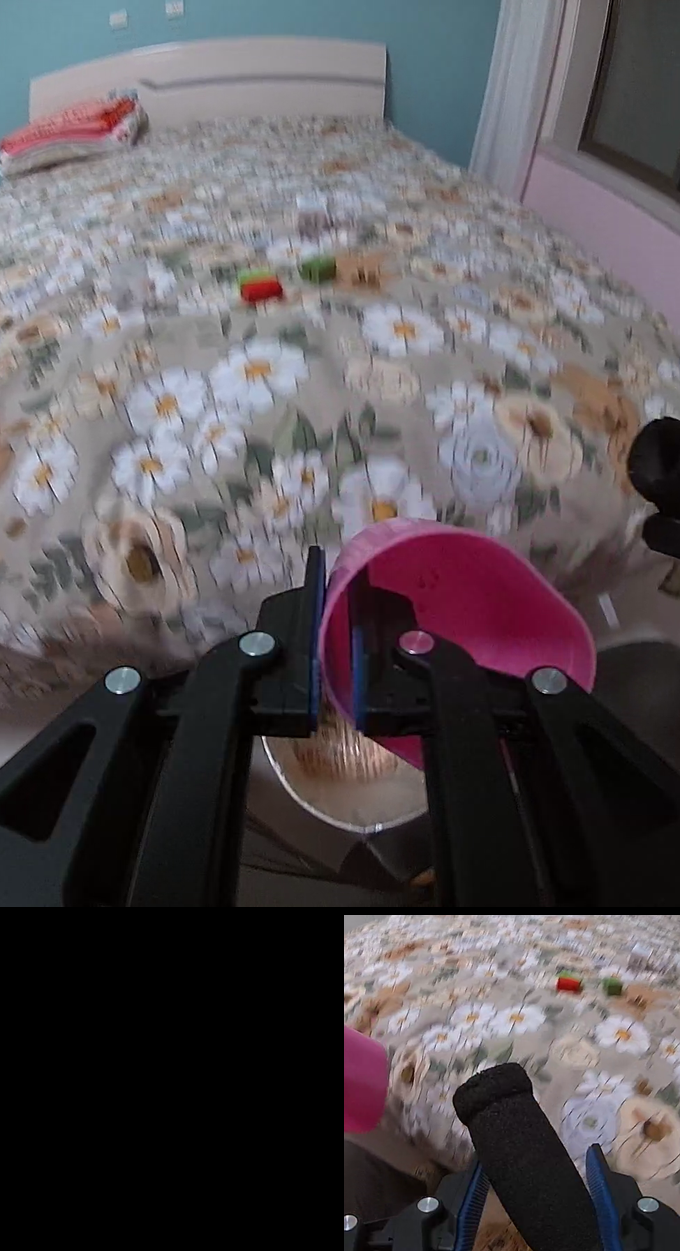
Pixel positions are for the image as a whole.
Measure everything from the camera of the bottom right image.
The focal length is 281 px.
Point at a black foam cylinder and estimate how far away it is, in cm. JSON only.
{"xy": [529, 1178], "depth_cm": 9.3}
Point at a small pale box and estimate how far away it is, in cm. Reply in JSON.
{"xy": [641, 956], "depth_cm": 57.7}
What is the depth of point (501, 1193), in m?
0.095
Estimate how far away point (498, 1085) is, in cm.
10.7
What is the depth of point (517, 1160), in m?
0.095
